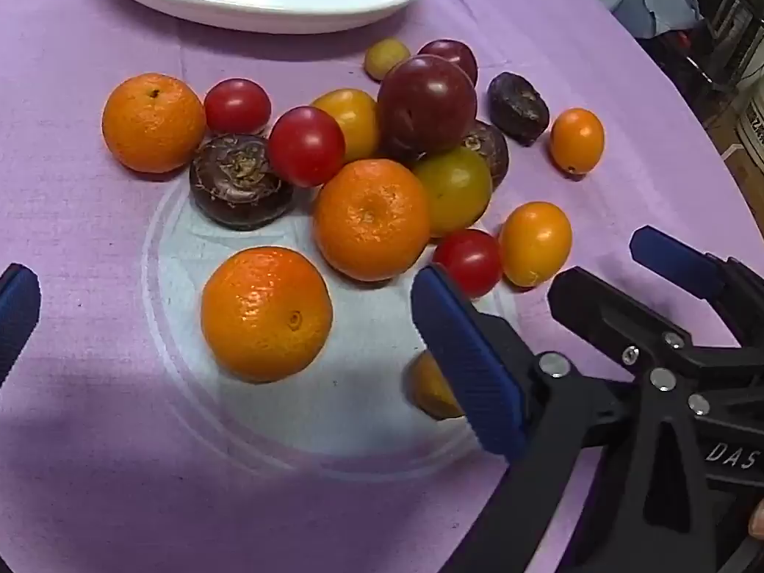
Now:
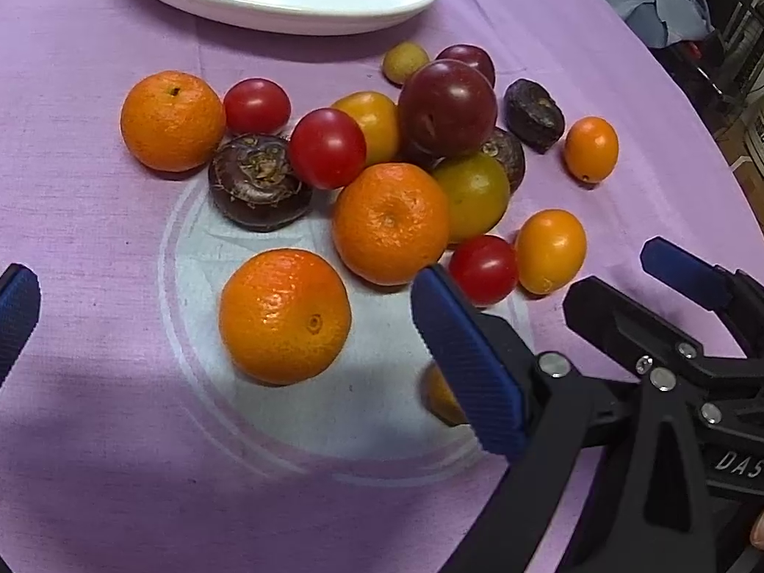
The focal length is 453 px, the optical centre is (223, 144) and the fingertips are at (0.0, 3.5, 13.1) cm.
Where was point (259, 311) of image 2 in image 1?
[238, 309]
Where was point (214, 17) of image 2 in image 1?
[194, 18]
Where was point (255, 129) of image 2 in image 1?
[235, 129]
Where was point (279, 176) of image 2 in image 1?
[259, 175]
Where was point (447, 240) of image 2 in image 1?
[428, 234]
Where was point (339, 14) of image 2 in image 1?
[320, 12]
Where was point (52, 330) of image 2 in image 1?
[40, 331]
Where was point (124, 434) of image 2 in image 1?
[112, 433]
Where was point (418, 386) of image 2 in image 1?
[403, 381]
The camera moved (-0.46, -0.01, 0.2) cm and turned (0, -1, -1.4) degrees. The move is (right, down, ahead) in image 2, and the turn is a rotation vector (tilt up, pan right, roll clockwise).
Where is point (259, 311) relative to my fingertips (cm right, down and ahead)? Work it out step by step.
Match in image 1: (238, 309)
Lens distortion: small
Without the rotation = (238, 309) rotated by (0, 1, 1.4) degrees = (242, 310)
Disparity in x = 242 - 259 = -17 px
Pixels from centre = 242 - 223 = 19 px
Depth = (focal length · move right - pixels from centre · move ahead) / disparity = (453 · (-0.46) - 19 · 0.2) / (-17) = (-208.38 - 3.8) / (-17) = -212.18 / (-17) = 12.5 cm
Right of the camera ≈ 1.0 cm
Down from the camera ≈ 4.9 cm
Offset = (right, down, depth) - fingertips = (1.0, 4.9, 12.5) - (0.0, 3.5, 13.1) = (1.0, 1.4, -0.6) cm
Would closing now pinch that exact spot? maybe
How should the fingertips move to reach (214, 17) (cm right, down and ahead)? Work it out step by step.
Match in image 1: (194, 18)
Lens distortion: small
Without the rotation = (194, 18) rotated by (0, 1, 1.4) degrees = (205, 18)
Disparity in x = 205 - 214 = -9 px, too small to triangulate
Depth ≈ 23.9 cm
Right of the camera ≈ -0.5 cm
Down from the camera ≈ -6.9 cm
Offset = (right, down, depth) - fingertips = (-0.5, -6.9, 23.9) - (0.0, 3.5, 13.1) = (-0.5, -10.4, 10.8) cm
Would closing now pinch that exact spot? no
